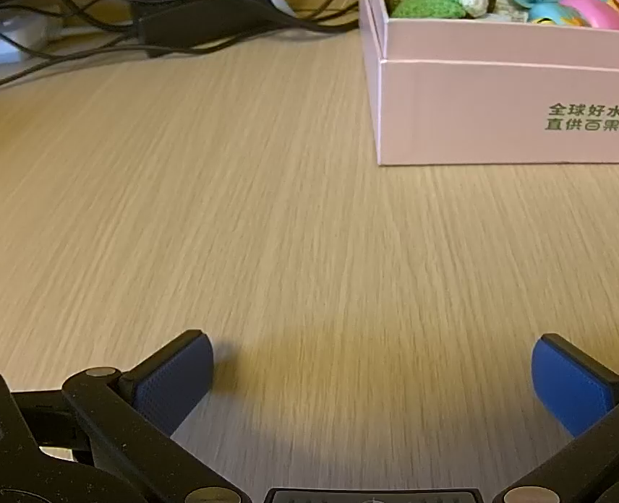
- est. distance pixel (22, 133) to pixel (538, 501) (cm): 33.0
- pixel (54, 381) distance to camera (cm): 16.2
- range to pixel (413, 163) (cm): 23.6
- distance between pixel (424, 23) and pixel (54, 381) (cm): 18.5
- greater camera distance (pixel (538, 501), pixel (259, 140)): pixel (259, 140)
